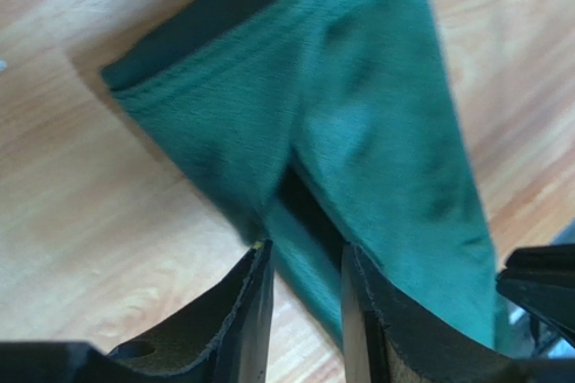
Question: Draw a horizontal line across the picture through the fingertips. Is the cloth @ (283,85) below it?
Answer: No.

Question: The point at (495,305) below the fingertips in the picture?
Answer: Yes.

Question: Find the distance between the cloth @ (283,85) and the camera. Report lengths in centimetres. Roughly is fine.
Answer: 14

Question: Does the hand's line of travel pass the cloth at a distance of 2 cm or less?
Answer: No.

